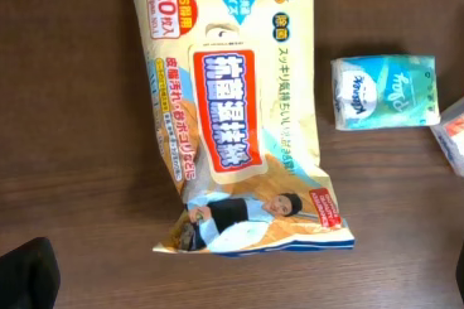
Poking the green packet at column 383, row 83 so it moves away from the image's vertical centre line: right or left side?
left

Wedging a spacer between the green packet at column 383, row 83 and the yellow wipes pack, should it be placed just left or right of the green packet at column 383, row 83 in the image?
left

